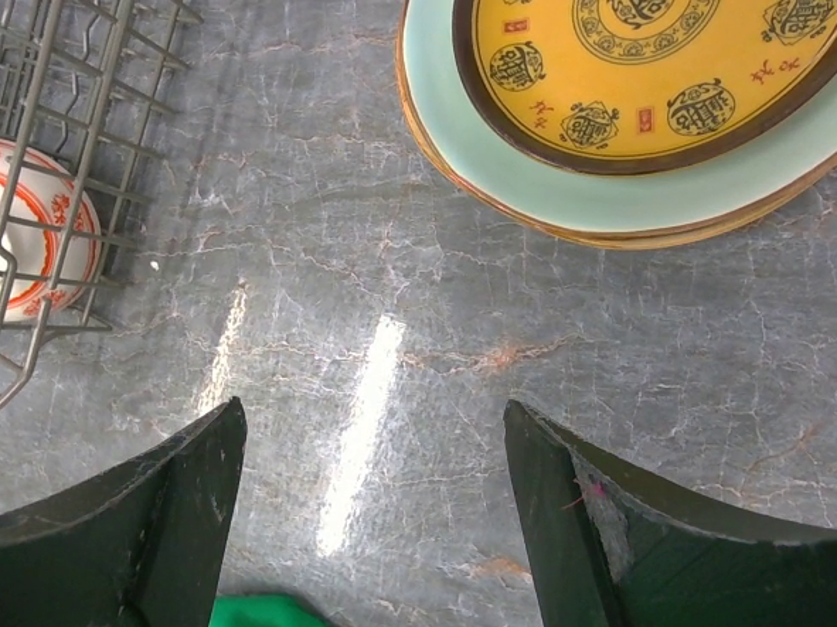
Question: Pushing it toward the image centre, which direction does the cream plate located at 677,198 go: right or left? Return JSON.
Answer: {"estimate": "left"}

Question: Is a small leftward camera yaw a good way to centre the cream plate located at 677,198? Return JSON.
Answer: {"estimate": "no"}

